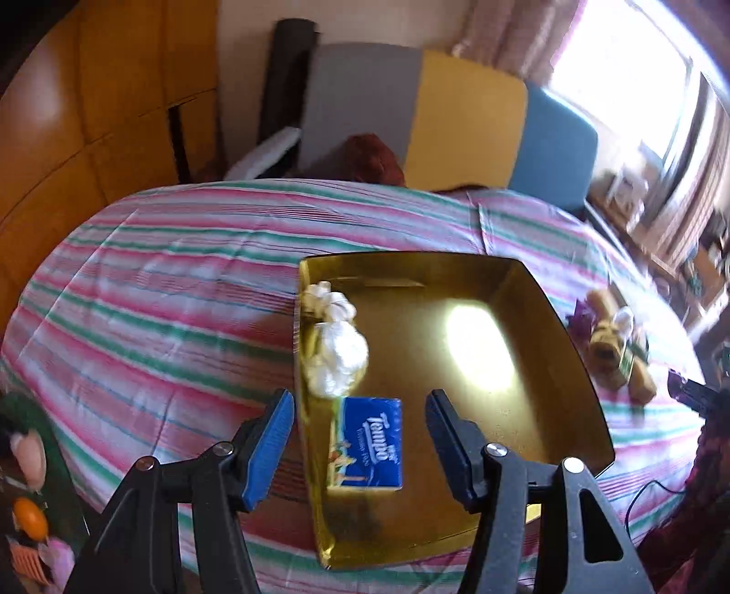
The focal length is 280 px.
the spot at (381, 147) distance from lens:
77.7 cm
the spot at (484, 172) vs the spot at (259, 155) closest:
the spot at (259, 155)
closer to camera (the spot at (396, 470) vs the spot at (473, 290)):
the spot at (396, 470)
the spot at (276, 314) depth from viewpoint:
29.5 cm
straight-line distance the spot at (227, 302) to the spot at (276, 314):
6.4 cm
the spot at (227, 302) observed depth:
29.8 cm
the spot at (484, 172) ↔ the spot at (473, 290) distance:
72.3 cm
